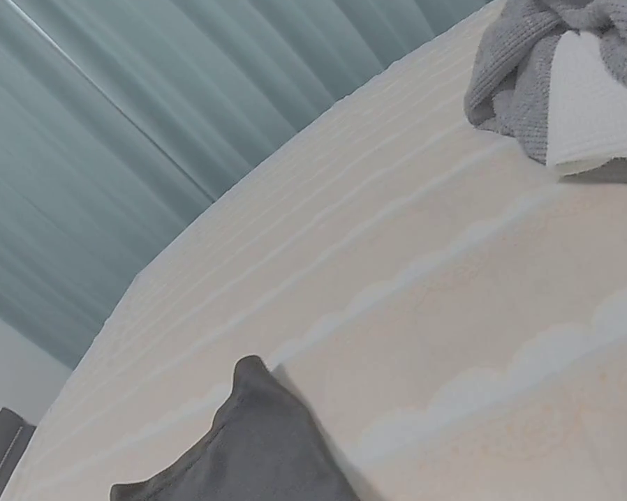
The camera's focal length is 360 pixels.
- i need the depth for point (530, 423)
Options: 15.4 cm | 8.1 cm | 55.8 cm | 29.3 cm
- 8.1 cm
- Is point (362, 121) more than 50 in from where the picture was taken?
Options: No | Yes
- No
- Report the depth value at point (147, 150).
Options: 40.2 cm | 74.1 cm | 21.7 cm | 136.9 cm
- 136.9 cm
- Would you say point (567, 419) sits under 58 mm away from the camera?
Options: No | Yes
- No
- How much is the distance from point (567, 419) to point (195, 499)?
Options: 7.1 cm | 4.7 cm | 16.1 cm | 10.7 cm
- 16.1 cm
